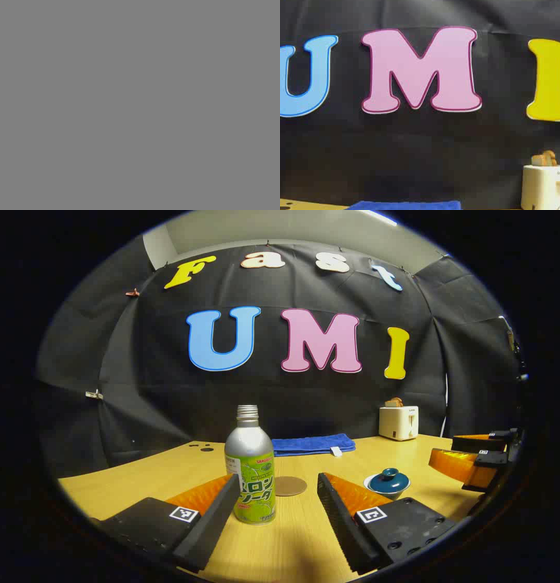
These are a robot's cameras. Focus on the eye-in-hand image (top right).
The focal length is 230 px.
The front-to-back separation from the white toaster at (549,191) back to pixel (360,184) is 0.271 m.
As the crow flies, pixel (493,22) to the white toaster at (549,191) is 0.636 m.
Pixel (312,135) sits 0.787 m from the camera.
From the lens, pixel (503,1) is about 0.736 m away.
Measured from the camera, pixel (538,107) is 0.676 m away.
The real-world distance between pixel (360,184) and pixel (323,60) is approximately 0.559 m.
